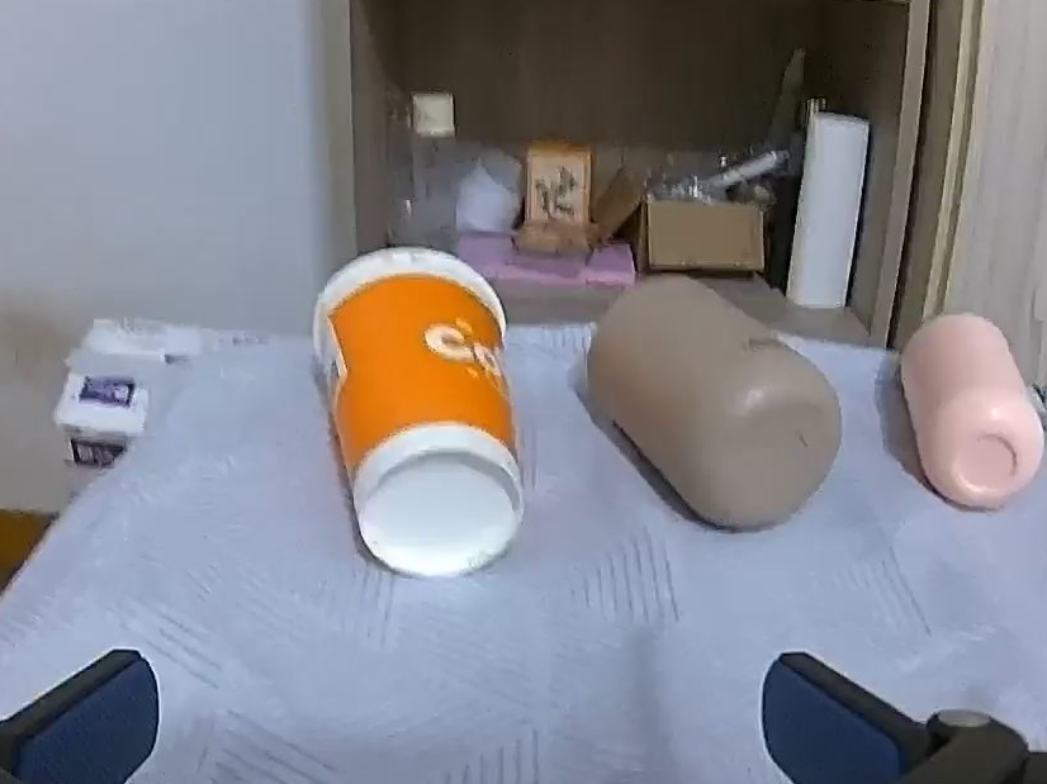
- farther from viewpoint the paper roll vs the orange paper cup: the paper roll
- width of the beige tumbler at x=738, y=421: 7.2cm
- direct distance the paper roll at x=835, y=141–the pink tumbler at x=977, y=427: 49.2cm
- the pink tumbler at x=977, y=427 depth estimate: 36.2cm
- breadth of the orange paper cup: 6.7cm
